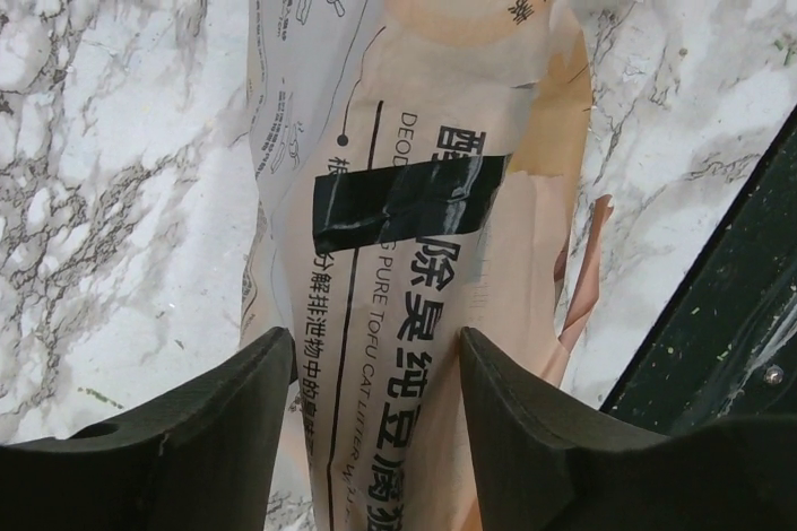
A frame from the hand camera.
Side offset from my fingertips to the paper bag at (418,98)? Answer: 1.2 centimetres to the right
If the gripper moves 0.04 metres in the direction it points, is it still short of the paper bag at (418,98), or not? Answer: No
